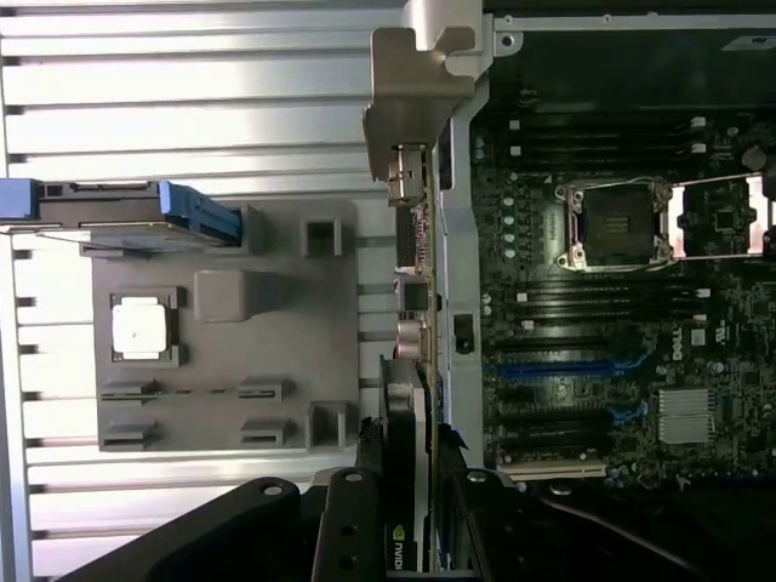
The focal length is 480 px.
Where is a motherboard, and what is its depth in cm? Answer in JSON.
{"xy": [628, 272], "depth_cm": 39.0}
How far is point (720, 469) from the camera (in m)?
0.399
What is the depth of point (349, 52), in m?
0.396
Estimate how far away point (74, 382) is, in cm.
40.4
